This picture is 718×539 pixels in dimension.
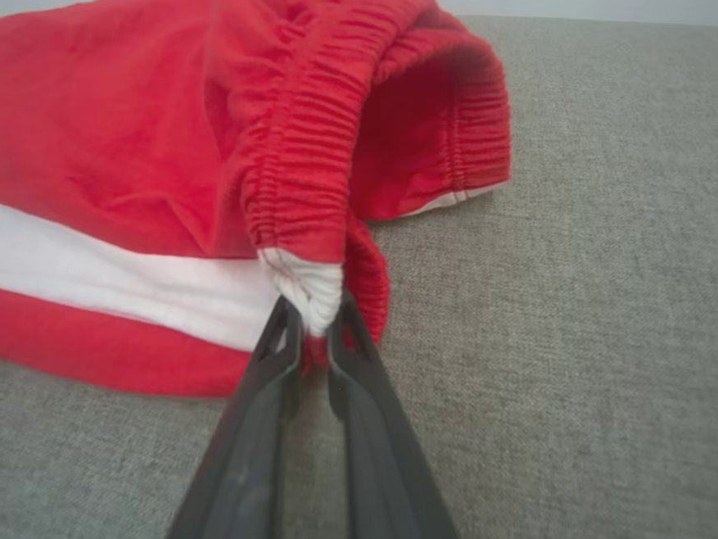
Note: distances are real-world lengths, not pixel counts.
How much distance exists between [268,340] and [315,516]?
0.137 ft

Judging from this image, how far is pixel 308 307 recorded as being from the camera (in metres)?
0.090

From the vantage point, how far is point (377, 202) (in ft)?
0.448

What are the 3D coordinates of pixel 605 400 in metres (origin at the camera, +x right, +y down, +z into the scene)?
(0.060, 0.032, 0.099)

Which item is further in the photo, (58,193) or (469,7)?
(469,7)

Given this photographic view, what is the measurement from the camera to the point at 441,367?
107 millimetres

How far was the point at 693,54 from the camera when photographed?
21.8cm

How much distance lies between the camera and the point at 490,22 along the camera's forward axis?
259 millimetres

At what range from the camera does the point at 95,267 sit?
0.122 meters

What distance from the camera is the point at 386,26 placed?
9.5 centimetres

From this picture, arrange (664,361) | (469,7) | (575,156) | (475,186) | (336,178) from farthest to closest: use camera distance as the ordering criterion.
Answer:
(469,7)
(575,156)
(475,186)
(664,361)
(336,178)

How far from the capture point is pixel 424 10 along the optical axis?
4.06 inches

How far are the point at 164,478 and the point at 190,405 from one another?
1.9 centimetres

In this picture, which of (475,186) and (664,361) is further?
(475,186)

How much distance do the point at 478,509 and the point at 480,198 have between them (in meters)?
0.097

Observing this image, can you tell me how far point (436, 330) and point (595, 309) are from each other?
4.4cm

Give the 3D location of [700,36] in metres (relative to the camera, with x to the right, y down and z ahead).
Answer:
(0.194, -0.132, 0.238)

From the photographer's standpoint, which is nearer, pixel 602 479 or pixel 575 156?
pixel 602 479

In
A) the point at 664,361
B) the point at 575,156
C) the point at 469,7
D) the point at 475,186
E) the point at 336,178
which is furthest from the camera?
the point at 469,7

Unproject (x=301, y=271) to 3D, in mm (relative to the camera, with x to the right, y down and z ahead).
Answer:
(-12, 0, 86)

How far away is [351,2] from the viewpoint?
10.0 centimetres

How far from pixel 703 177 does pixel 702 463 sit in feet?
0.342
